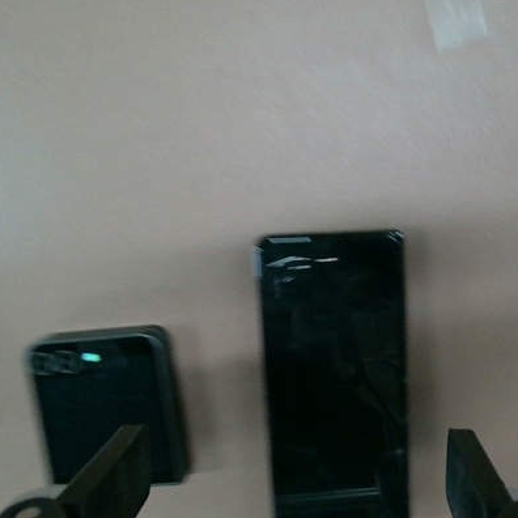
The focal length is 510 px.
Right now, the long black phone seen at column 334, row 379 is 7.6cm from the gripper tips.
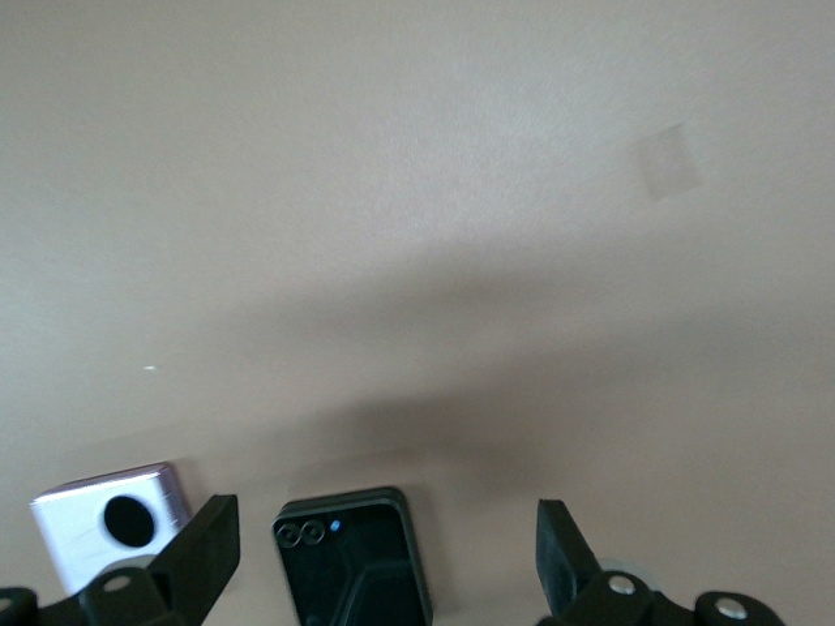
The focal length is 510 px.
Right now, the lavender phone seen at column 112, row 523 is 19.6cm from the gripper tips.
